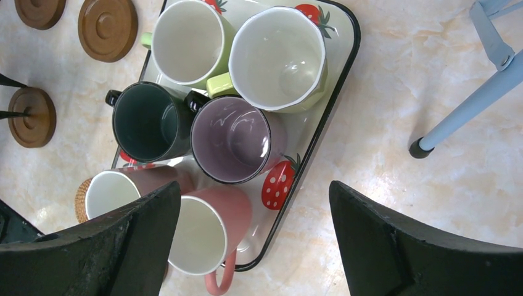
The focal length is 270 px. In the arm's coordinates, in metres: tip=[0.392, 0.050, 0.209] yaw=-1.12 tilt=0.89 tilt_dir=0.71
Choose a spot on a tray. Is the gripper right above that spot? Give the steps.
Tray: at (300, 137)
Where the gripper would land: (301, 165)
Error right in the image: about -0.002 m
Error up in the image: about 0.034 m
Image right, in the arm's axes = (cos(yaw), sin(yaw)) = (cos(-1.12), sin(-1.12)) = (0.436, -0.900)
Image up, in the arm's axes = (-sin(yaw), cos(yaw)) = (0.900, 0.436)
Move = error right * image right + error up * image up = -0.002 * (0.436, -0.900) + 0.034 * (0.900, 0.436) = (0.030, 0.017) m
New position = tip + move = (0.392, 0.050) + (0.030, 0.017) = (0.422, 0.067) m
Distance to move = sqrt(0.030^2 + 0.017^2) = 0.034 m
Lined up (within 0.02 m)? 0.034 >= 0.02, so no
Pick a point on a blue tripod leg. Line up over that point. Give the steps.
Blue tripod leg: at (457, 118)
Where the gripper would land: (301, 165)
Error right in the image: about 0.132 m
Error up in the image: about 0.045 m
Image right, in the arm's axes = (cos(yaw), sin(yaw)) = (cos(-1.12), sin(-1.12)) = (0.436, -0.900)
Image up, in the arm's axes = (-sin(yaw), cos(yaw)) = (0.900, 0.436)
Move = error right * image right + error up * image up = 0.132 * (0.436, -0.900) + 0.045 * (0.900, 0.436) = (0.098, -0.099) m
New position = tip + move = (0.392, 0.050) + (0.098, -0.099) = (0.490, -0.049) m
Distance to move = sqrt(0.098^2 + (-0.099)^2) = 0.139 m
Lined up already (within 0.02 m)? 0.139 >= 0.02, so no
